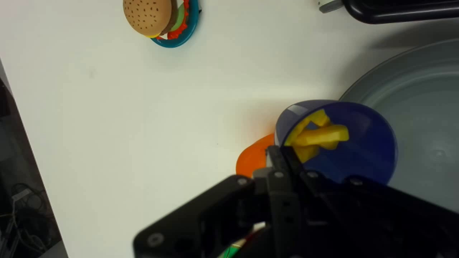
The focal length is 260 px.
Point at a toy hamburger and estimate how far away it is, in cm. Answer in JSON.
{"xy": [163, 19], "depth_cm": 31.6}
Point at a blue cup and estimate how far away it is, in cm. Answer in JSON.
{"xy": [364, 156], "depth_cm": 18.9}
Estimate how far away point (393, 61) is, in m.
0.264
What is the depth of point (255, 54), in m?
0.345
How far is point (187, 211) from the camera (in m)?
0.100
